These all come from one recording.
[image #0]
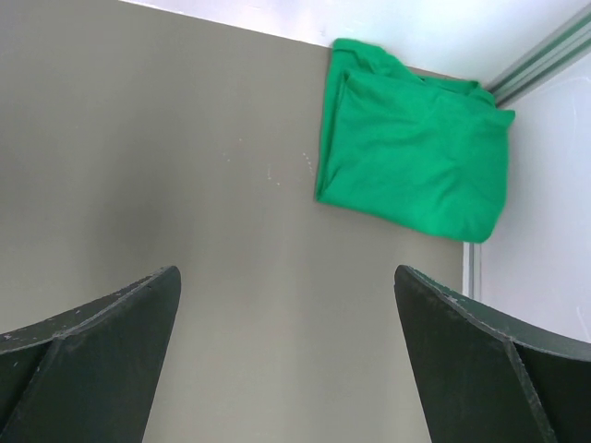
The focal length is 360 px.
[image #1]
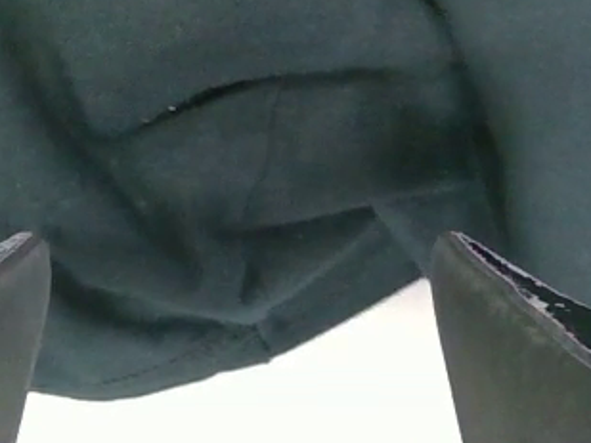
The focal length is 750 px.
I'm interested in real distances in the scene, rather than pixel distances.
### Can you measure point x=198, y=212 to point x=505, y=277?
8.5 cm

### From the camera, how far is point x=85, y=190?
17.5 cm

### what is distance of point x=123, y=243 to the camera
18.2 cm

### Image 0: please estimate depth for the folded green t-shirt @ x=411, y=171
41.9 cm

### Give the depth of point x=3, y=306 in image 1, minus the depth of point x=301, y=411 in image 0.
-25.8 cm

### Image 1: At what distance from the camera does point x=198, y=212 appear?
18.5 cm

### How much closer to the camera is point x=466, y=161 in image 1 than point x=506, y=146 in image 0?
24.7 cm

